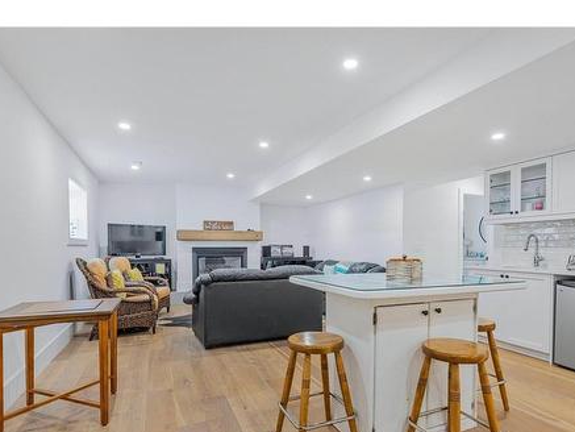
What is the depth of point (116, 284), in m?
4.29
